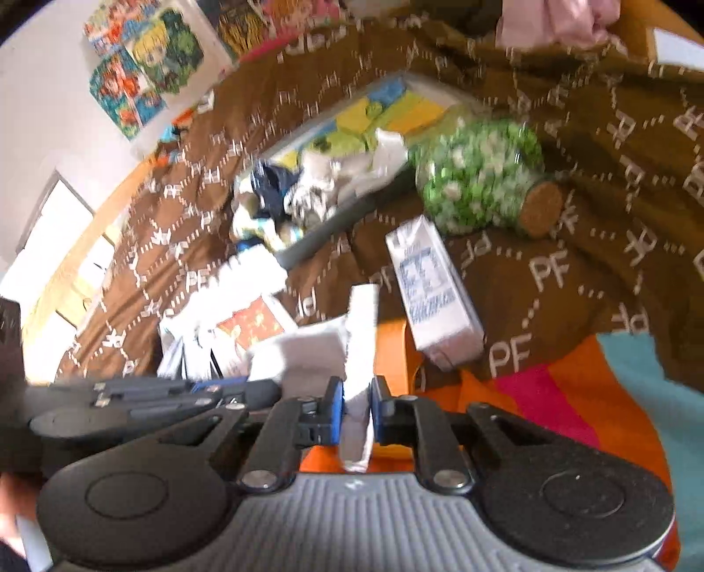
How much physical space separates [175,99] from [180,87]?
0.052 metres

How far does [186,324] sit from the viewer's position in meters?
0.283

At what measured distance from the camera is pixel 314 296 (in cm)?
33.7

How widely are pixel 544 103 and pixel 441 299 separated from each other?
11.43 inches

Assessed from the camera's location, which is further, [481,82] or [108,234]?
[108,234]

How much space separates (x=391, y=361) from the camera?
0.211 meters

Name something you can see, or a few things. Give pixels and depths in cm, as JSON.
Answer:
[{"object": "cork", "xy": [541, 210], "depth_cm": 22.3}]

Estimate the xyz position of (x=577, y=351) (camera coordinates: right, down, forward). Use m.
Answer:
(0.147, 0.030, 0.179)

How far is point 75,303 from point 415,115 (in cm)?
80.8

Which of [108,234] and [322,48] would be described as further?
[108,234]

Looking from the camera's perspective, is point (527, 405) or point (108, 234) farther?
point (108, 234)

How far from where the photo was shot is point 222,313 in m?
0.289

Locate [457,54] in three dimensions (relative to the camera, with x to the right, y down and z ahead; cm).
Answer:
(17.0, -42.1, 40.6)

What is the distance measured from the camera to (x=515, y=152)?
0.770 ft

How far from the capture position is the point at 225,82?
0.616 metres

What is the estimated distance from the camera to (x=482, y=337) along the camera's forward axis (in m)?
0.219

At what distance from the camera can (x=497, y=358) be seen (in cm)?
21.0

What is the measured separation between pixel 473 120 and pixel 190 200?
511 millimetres
